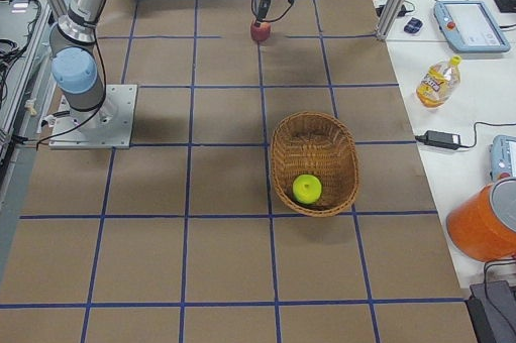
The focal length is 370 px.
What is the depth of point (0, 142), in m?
1.96
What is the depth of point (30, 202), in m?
1.08
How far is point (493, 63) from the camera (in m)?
1.45
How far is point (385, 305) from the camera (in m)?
0.94
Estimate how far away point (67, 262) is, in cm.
100.1
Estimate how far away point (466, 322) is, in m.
0.92
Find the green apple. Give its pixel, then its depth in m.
(307, 189), 1.008 m
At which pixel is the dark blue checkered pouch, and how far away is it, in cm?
(413, 25), 152.0 cm
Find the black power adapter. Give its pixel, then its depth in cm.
(442, 139), 125.4 cm
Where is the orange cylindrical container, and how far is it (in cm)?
(501, 218), 91.9 cm
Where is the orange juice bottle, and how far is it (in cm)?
(440, 78), 126.4 cm
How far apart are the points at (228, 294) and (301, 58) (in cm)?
87.1
